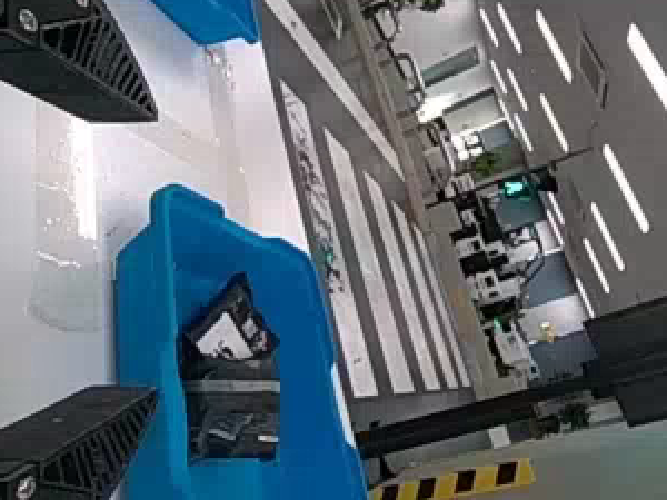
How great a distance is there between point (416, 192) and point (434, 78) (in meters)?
1.96

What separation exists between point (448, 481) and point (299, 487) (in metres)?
2.05

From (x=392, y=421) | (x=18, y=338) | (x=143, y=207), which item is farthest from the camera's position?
(x=392, y=421)

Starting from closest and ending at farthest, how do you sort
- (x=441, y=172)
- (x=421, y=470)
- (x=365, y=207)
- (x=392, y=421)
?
1. (x=421, y=470)
2. (x=392, y=421)
3. (x=365, y=207)
4. (x=441, y=172)

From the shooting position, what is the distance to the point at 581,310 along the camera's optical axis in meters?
8.03

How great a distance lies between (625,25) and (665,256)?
8.594 feet

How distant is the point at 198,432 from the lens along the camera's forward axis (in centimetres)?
31.3

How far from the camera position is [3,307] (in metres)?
0.28

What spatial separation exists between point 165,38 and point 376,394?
2.77 meters

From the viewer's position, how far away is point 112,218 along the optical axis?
1.263ft

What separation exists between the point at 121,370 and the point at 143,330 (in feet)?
0.13

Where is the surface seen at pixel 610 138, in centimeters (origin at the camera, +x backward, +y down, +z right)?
(-577.0, -133.6, 332.1)

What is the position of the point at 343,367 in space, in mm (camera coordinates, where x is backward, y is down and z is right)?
(-2678, 654, 55)

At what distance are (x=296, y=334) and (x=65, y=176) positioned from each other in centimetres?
25.9

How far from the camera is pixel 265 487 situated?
44.5 cm

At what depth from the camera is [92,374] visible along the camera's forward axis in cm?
31.2

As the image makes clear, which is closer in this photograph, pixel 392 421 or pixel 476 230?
pixel 392 421

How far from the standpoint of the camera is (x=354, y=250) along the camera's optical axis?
3.67 metres

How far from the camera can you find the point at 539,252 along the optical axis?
8072 mm

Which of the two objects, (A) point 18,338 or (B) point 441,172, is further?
(B) point 441,172

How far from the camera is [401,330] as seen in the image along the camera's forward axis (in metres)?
4.08

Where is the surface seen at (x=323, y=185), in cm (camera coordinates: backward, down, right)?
(-350.6, -46.7, -7.3)

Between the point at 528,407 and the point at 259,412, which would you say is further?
the point at 528,407
